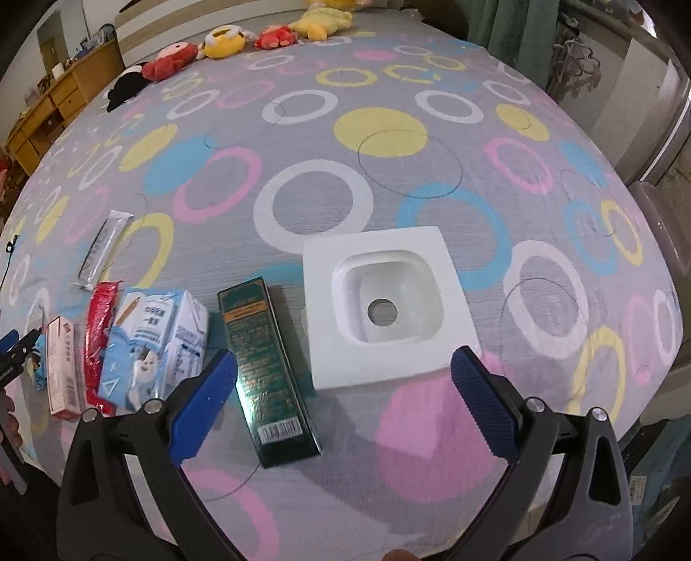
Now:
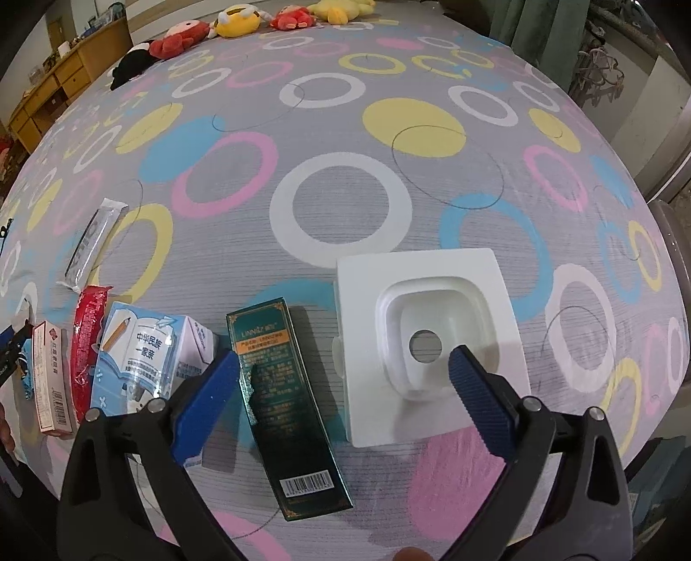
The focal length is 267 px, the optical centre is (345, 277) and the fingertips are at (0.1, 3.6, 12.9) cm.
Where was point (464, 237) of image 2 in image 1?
[421, 223]
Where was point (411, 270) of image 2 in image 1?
[363, 246]
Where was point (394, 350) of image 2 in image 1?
[352, 315]
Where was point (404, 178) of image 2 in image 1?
[367, 177]
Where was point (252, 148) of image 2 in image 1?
[239, 161]
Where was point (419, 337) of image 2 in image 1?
[377, 306]
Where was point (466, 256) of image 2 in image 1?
[413, 232]
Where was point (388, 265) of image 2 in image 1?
[343, 243]
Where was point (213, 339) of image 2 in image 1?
[207, 314]
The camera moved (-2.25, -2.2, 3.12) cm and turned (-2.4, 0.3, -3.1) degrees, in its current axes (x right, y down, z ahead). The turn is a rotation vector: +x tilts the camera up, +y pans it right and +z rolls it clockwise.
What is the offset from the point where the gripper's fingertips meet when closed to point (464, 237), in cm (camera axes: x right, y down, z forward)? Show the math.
Same point in image 1: (421, 223)
Lens distortion: too large to triangulate
Depth by eye ~ 17.8 cm
Right of the camera ~ 8.6 cm
Down from the camera ~ -2.9 cm
Offset = (right, down, depth) - fingertips = (8.6, -2.9, 17.8) - (0.1, 3.6, 12.9) = (8.5, -6.5, 4.9) cm
Would the fingertips close on that exact spot? no
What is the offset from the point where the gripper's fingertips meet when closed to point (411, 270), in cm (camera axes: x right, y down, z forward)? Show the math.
Same point in image 1: (363, 246)
Lens distortion: small
Without the rotation = (363, 246) rotated by (2.4, -0.3, 3.1) degrees = (364, 236)
Parallax in x = 364 - 411 = -47 px
Pixels from centre = 364 - 345 = 19 px
Depth = (focal length * move right - pixels from centre * move ahead) / parallax = (267 * (-2.25) - 19 * 3.12) / (-47) = (-600.75 - 59.28) / (-47) = -660.03 / (-47) = 14.0 cm
Right of the camera = (x - centre x) * depth / focal length = (411 - 345) * 14.0 / 267 = 3.5 cm
Down from the camera = (y - centre y) * depth / focal length = (270 - 277) * 14.0 / 267 = -0.4 cm
Offset = (right, down, depth) - fingertips = (3.5, -0.4, 14.0) - (0.1, 3.6, 12.9) = (3.4, -4.0, 1.1) cm
Would the fingertips close on that exact spot? no
